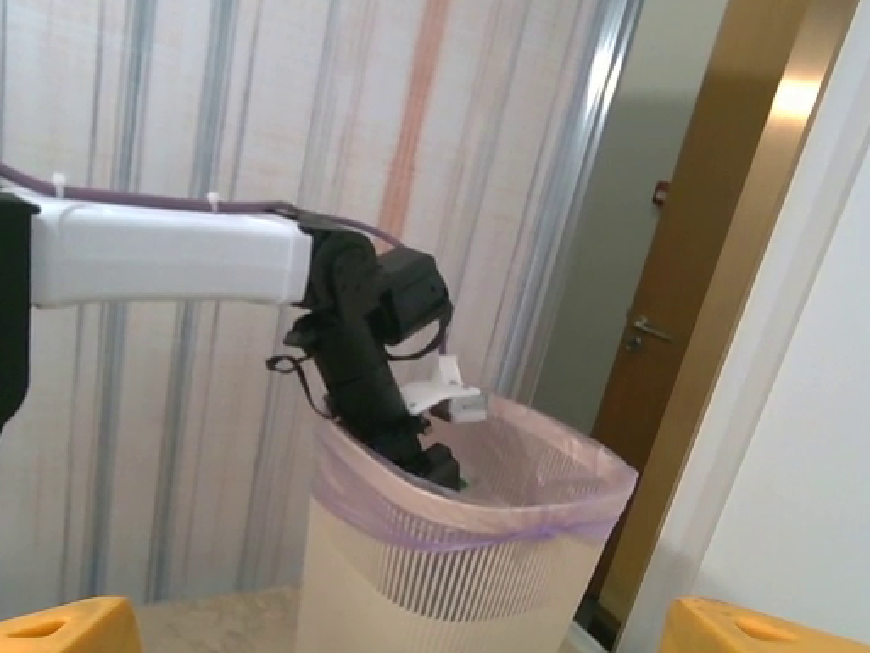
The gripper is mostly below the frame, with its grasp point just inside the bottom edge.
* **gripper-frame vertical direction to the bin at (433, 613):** down
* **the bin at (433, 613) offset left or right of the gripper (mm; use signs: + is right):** 25
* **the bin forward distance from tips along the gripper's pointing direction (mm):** 304
